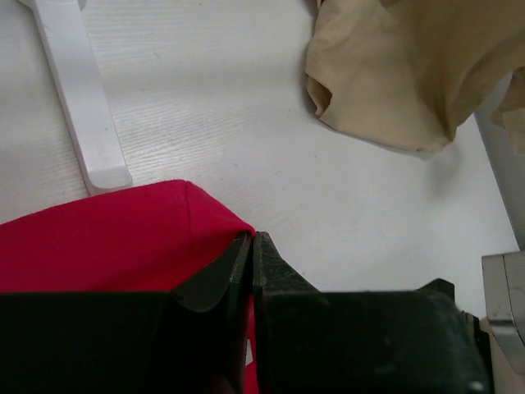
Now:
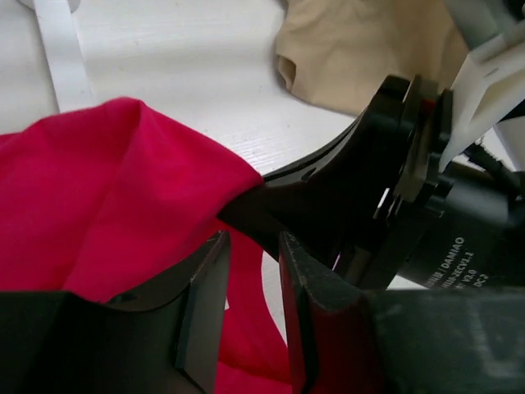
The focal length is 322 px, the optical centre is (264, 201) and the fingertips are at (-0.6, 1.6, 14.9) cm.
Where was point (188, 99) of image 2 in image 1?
[216, 126]
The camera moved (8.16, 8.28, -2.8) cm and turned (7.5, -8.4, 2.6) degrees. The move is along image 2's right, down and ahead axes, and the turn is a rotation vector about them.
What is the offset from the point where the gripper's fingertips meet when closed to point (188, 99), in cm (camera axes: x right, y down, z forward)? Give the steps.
Same point in image 1: (216, 126)
Lens distortion: small
Without the rotation = (216, 126) rotated by (-7.5, 8.4, -2.6) degrees = (262, 171)
Parallax in x = 262 - 188 = 74 px
Pixels from centre = 262 - 264 = -2 px
Depth = (focal length × move right - pixels from centre × move ahead) / parallax = (322 × 8.16 - (-2) × (-2.8)) / 74 = (2627.52 - 5.6) / 74 = 2621.92 / 74 = 35.4 cm
Right of the camera ≈ -8.5 cm
Down from the camera ≈ -11.3 cm
Offset = (right, down, depth) - fingertips = (-8.5, -11.3, 35.4) - (-0.6, 1.6, 14.9) = (-7.9, -12.9, 20.5) cm
Is that point where the fingertips would close? no
